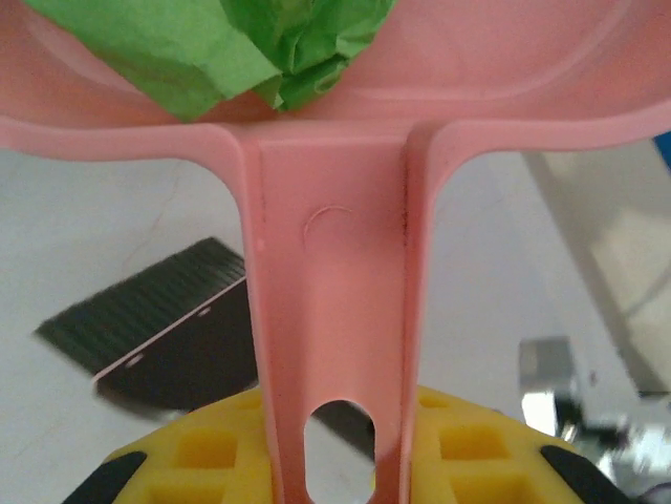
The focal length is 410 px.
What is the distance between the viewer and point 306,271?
6.3cm

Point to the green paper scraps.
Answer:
(263, 54)

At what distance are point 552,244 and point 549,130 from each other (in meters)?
0.591

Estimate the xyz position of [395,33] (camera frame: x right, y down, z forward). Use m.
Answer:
(0.012, -0.044, 0.082)

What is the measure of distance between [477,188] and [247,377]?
42.1 cm

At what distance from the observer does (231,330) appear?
0.854 feet

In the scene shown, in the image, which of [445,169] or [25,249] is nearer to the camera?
[445,169]

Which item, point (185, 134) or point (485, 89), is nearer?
point (185, 134)

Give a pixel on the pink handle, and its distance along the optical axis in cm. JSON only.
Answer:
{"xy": [332, 315], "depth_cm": 6.5}

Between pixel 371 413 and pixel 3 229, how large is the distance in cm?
36.9

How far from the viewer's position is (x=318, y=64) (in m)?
0.074

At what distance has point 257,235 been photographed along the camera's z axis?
5.8cm

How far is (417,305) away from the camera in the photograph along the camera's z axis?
0.063 m

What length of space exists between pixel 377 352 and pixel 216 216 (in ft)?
1.155

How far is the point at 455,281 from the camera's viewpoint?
19.17 inches

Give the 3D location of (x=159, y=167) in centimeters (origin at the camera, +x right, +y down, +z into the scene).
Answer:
(-16.6, -7.9, 38.7)

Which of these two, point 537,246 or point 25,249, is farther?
point 537,246

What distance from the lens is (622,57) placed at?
75 millimetres

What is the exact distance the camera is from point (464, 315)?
478 millimetres
